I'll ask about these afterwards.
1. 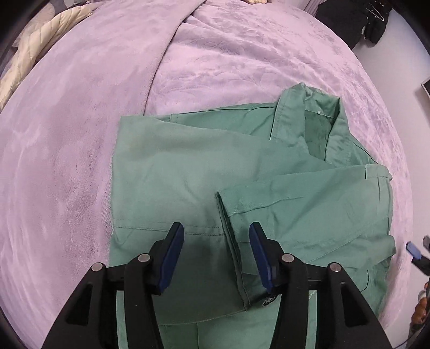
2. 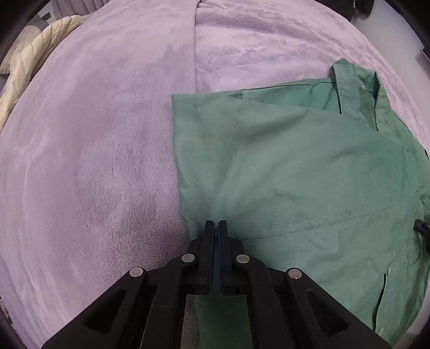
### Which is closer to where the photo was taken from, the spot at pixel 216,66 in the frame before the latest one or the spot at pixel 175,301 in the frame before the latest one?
The spot at pixel 175,301 in the frame before the latest one.

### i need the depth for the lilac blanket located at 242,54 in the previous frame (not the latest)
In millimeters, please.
223 millimeters.

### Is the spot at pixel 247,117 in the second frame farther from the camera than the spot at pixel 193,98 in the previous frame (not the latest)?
No.

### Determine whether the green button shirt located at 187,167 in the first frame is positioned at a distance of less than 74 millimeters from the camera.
No.

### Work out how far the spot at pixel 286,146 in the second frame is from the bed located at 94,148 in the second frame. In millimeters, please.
171 millimeters.

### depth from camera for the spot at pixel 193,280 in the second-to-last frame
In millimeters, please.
126 millimeters.

